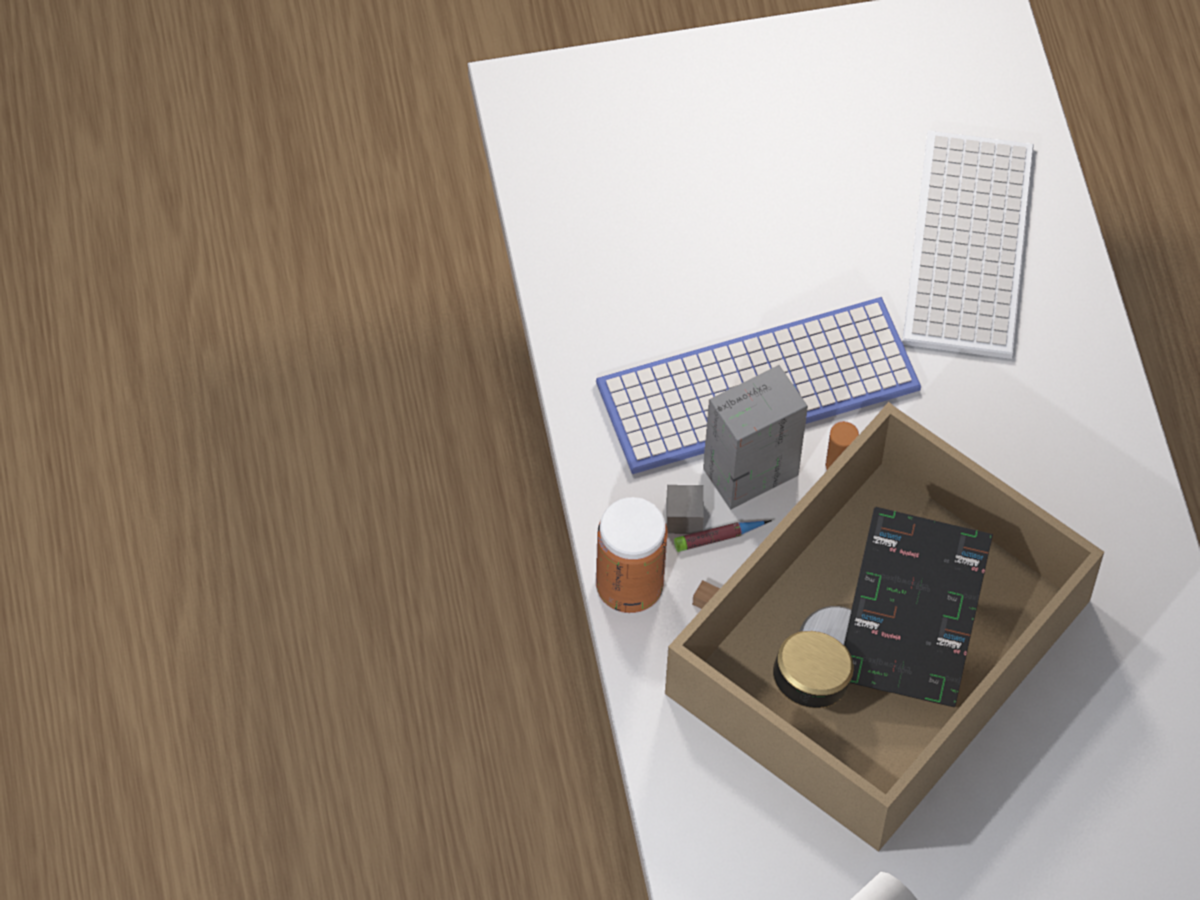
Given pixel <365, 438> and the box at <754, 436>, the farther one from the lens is pixel <365, 438>.
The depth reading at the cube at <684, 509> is 4.22 m.
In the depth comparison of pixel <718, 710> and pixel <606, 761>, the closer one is pixel <718, 710>.
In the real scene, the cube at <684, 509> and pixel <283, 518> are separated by 0.96 m, point to point.
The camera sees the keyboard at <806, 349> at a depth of 4.35 m.
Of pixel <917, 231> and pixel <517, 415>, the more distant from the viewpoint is pixel <517, 415>.
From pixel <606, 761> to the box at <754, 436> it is 0.85 m.
